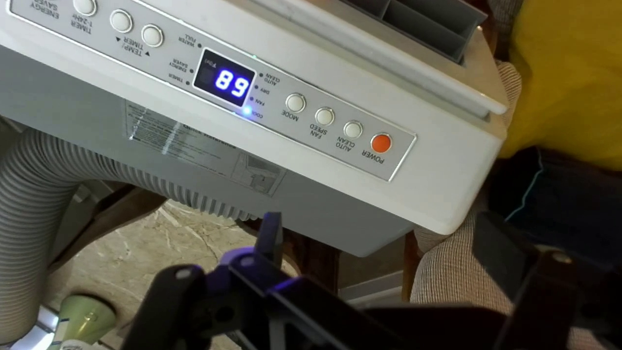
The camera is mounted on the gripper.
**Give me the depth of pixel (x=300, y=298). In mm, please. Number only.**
89

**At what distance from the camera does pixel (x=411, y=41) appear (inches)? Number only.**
11.5

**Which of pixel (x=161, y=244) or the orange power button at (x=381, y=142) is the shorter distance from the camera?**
orange power button at (x=381, y=142)

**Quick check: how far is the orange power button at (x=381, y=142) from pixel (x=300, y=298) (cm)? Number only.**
22.4

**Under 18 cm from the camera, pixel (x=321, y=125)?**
No.

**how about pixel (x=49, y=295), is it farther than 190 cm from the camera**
No.

